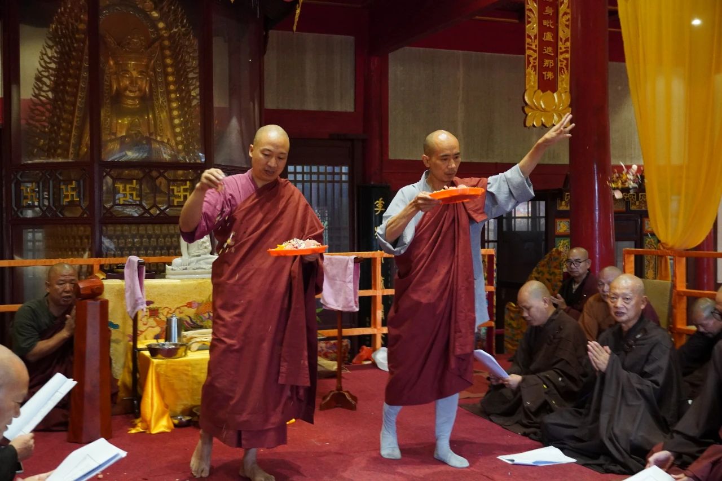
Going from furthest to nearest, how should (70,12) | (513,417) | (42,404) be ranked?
(70,12) > (513,417) > (42,404)

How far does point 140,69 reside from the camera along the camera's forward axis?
21.8 feet

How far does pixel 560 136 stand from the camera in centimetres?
367

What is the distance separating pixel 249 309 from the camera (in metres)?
3.39

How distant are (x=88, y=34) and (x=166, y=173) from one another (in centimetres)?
131

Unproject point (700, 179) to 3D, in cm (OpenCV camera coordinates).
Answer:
(219, -40, 495)

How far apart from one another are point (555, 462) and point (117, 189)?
4205 mm

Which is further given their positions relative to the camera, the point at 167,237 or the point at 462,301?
the point at 167,237

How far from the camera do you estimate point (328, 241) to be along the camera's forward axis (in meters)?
9.01

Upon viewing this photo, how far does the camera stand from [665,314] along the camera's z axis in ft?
17.7

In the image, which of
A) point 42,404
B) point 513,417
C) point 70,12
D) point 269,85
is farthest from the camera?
point 269,85

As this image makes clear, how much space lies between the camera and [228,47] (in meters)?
6.94

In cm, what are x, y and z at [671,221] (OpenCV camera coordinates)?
(208, -12, 514)

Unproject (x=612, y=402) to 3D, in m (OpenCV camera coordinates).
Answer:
(1.29, 0.83, 3.91)

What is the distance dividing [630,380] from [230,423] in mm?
2025

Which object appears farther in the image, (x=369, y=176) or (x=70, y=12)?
(x=369, y=176)

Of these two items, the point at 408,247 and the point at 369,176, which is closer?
the point at 408,247

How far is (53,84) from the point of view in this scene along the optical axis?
21.5ft

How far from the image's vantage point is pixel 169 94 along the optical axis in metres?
6.73

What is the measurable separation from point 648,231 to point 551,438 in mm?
6788

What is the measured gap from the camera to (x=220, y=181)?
3.15m

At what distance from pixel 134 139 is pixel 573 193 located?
3789 mm

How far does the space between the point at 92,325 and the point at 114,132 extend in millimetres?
2654
